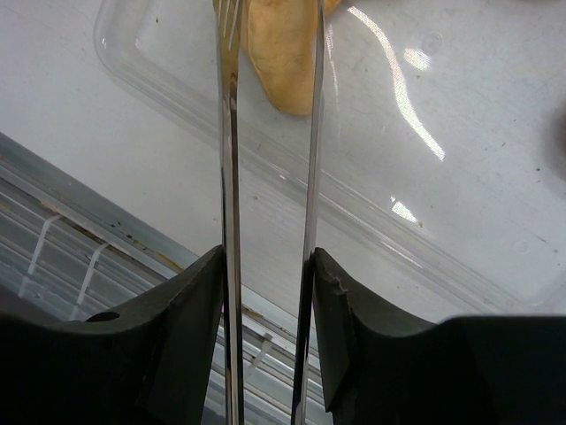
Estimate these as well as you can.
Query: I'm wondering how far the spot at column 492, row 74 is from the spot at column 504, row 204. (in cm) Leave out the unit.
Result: 8.5
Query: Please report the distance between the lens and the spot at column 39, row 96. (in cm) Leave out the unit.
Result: 26.2
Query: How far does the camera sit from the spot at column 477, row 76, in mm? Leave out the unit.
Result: 213
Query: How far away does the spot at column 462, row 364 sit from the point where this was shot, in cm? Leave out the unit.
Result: 3.1
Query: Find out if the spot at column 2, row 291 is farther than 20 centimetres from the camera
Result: yes
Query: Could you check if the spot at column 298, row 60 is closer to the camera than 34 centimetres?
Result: yes
